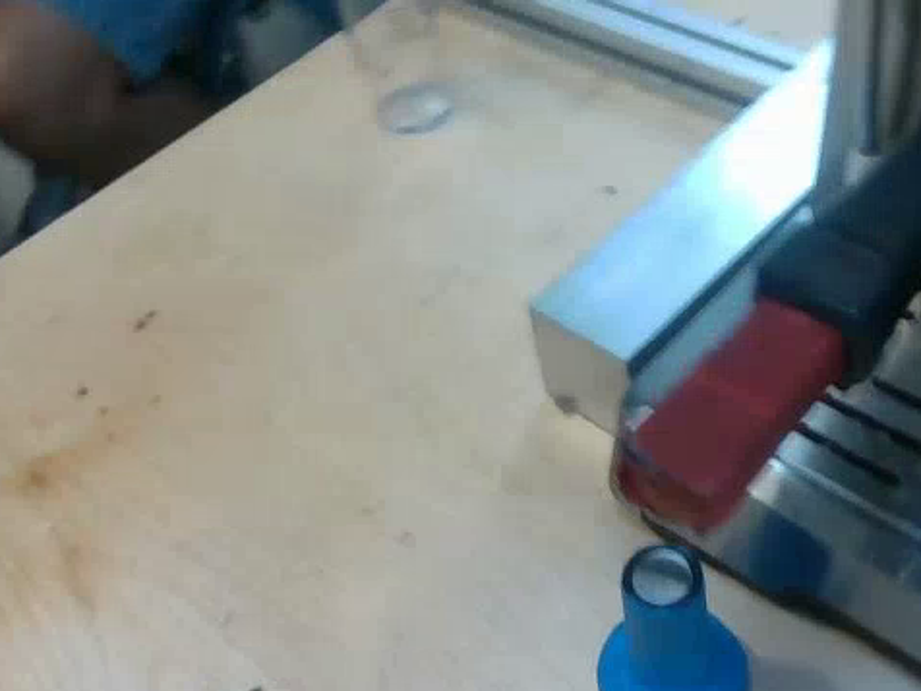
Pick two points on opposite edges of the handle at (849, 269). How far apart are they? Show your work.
True size ≈ 2.6 cm
Opposite edges: (801, 228), (900, 314)
Size in pixels = sqrt((900 - 801)^2 + (314 - 228)^2) = 131 px
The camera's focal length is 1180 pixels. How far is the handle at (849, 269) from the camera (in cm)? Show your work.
Depth = focal length * true size / size in pixels = 1180 * 2.6 / 131 = 23.4 cm
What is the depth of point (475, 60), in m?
0.644
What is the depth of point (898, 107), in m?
0.404
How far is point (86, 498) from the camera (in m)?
0.487
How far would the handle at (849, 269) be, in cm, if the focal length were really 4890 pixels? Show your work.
Depth = focal length * true size / size in pixels = 4890 * 2.6 / 131 = 97.1 cm
